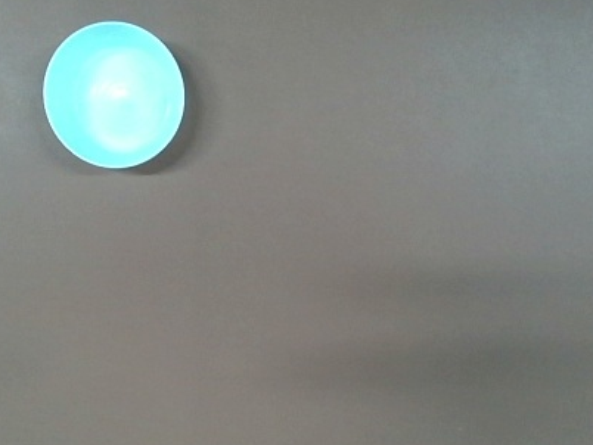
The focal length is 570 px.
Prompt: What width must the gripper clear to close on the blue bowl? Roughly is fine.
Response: 12 cm

